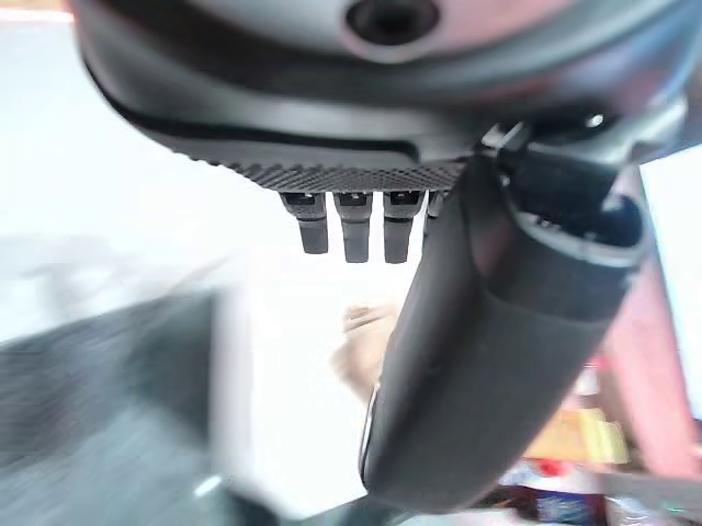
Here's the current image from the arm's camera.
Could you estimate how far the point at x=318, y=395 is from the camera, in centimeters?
35.2 cm
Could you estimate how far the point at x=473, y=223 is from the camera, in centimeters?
6.2 cm
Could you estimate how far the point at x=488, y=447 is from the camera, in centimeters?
8.3 cm
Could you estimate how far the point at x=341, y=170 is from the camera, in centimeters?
7.1 cm
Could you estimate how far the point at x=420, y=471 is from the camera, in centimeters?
9.2 cm
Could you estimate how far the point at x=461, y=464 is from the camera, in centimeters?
8.8 cm
